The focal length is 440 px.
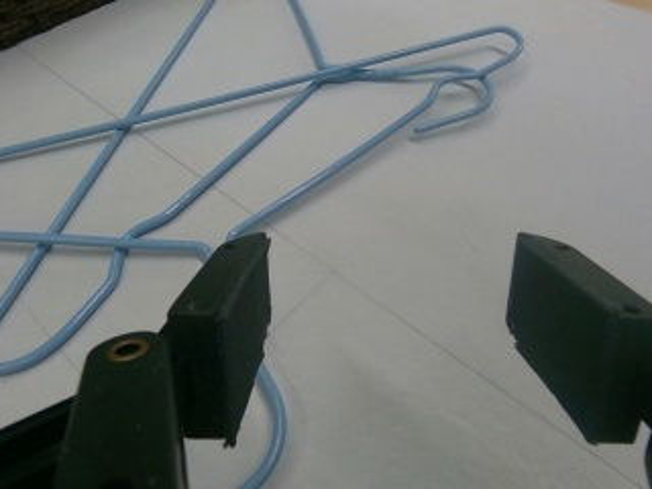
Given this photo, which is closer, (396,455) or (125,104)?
(396,455)

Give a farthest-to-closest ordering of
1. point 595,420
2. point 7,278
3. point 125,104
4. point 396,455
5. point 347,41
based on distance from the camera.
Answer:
point 347,41 > point 125,104 > point 7,278 > point 396,455 > point 595,420

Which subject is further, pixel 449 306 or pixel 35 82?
pixel 35 82

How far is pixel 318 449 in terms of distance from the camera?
143 mm

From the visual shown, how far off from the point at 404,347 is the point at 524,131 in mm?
141

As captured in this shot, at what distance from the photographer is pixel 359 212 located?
202 millimetres

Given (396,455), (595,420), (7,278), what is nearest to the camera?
(595,420)

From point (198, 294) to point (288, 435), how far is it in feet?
0.30

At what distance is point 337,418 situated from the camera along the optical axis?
14.9cm

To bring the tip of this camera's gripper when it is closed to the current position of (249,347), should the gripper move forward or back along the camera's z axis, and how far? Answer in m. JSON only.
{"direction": "back", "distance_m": 0.029}

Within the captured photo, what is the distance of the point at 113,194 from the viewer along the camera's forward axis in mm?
218

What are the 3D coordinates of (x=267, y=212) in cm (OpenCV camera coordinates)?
(-2.6, -1.4, 20.3)

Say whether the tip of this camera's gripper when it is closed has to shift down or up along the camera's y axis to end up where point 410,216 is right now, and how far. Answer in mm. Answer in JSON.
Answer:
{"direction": "up", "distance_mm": 21}

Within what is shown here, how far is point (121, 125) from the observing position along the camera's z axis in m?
0.25

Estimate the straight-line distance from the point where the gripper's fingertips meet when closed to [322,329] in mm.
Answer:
64

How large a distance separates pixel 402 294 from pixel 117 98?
0.682ft

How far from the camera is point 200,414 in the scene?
0.238 ft

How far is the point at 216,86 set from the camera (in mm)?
268

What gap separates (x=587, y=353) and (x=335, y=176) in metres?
0.16

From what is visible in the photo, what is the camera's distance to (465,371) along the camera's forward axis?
0.15 metres

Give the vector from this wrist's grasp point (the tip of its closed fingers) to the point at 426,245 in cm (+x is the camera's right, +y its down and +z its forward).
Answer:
(2.9, -0.8, 7.7)

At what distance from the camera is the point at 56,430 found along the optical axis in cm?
6.4

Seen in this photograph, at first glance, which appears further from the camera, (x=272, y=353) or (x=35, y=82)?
(x=35, y=82)

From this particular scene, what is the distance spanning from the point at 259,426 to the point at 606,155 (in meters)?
0.20

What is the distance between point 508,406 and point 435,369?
2.7 cm

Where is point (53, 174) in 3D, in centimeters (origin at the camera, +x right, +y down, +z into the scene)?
(-13.7, -3.6, 23.0)

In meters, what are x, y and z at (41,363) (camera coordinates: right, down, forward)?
(-0.104, 0.044, 0.167)
